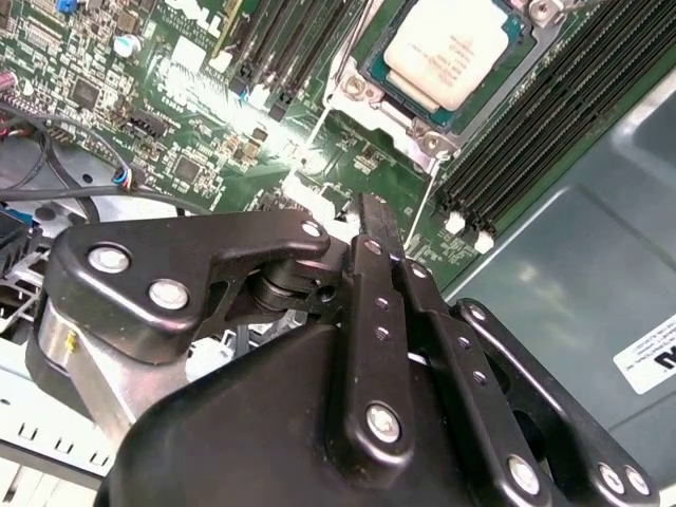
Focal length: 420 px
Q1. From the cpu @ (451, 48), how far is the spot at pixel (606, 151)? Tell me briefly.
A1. About 0.092 metres, straight-line.

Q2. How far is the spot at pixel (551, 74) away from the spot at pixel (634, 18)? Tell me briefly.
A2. They're about 0.037 metres apart.

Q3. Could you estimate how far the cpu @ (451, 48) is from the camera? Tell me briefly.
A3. Looks like 0.181 metres.

